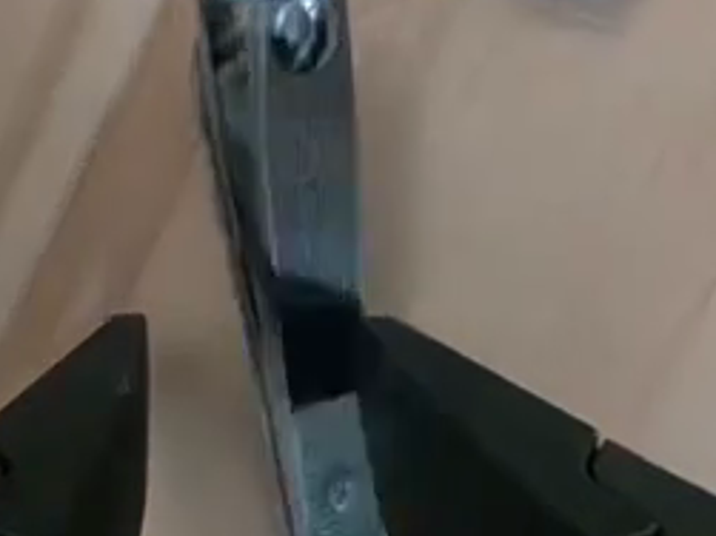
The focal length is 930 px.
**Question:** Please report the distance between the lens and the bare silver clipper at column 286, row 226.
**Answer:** Estimated at 10.1 cm.

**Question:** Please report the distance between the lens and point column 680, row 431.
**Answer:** Estimated at 14.7 cm.

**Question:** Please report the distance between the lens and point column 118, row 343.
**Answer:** Estimated at 9.1 cm.

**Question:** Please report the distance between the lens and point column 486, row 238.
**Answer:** Estimated at 12.7 cm.

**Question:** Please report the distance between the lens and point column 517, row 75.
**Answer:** Estimated at 12.4 cm.

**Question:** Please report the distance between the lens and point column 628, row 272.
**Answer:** Estimated at 13.7 cm.

